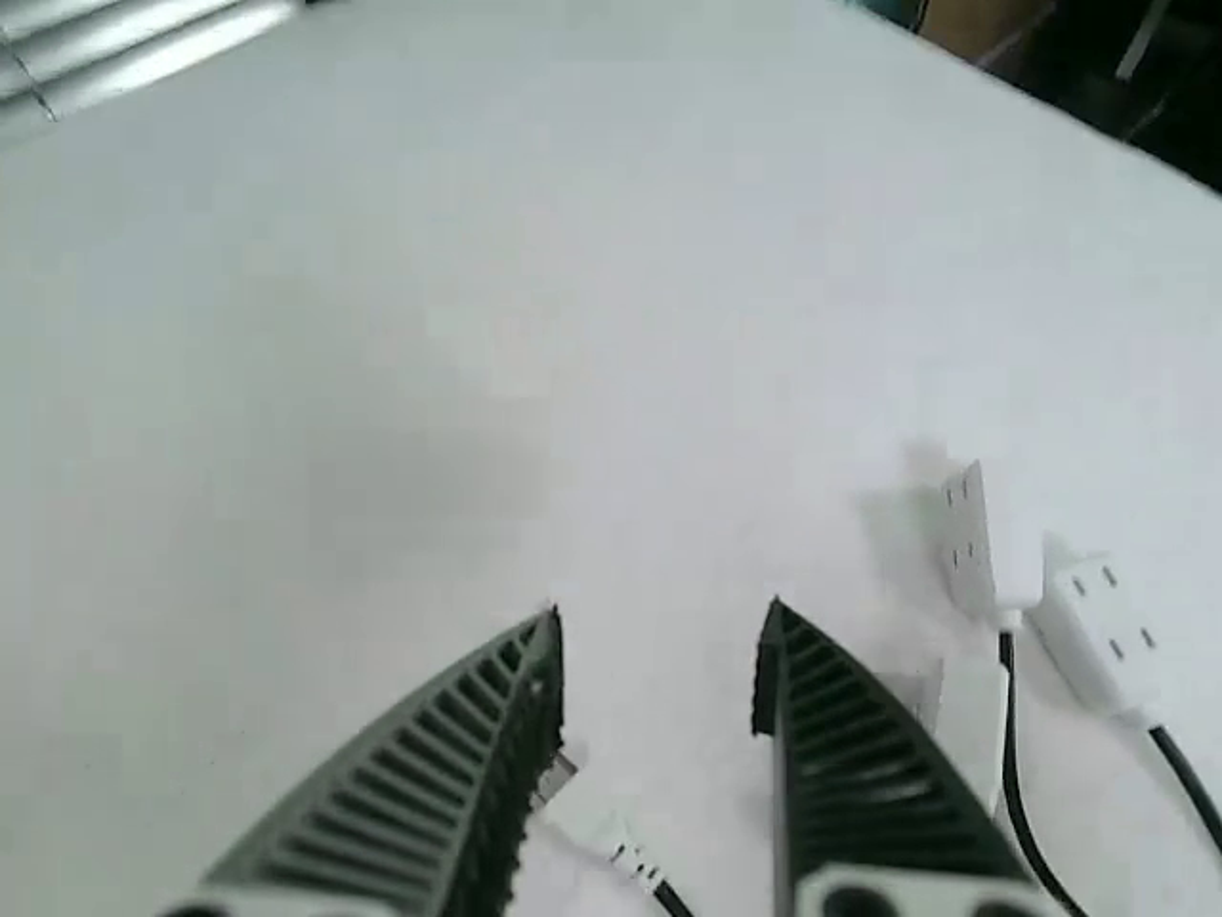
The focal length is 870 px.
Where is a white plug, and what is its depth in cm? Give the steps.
Pixel: (990, 549)
Edge pixels: (987, 466), (994, 625)
Size in pixels = sqrt((994 - 987)^2 + (625 - 466)^2) = 159 px
Real size: about 5.1 cm
Depth = focal length * real size / size in pixels = 870 * 5.1 / 159 = 27.9 cm
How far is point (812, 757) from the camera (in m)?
0.094
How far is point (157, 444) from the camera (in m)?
0.292
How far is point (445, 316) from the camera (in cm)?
32.3
